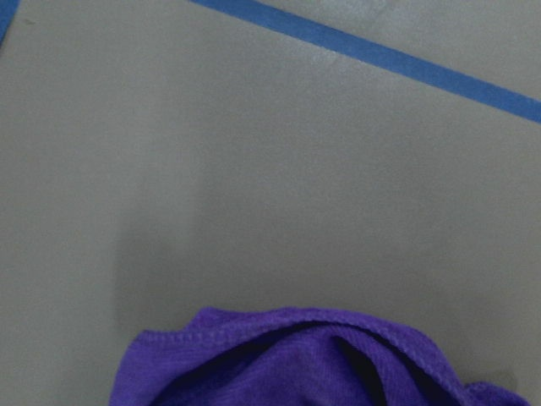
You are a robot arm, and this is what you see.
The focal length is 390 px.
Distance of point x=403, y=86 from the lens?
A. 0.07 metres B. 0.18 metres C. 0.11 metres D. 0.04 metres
B. 0.18 metres
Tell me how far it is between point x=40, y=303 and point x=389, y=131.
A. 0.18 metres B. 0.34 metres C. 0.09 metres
A. 0.18 metres
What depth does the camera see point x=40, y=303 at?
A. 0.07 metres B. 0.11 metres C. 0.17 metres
C. 0.17 metres
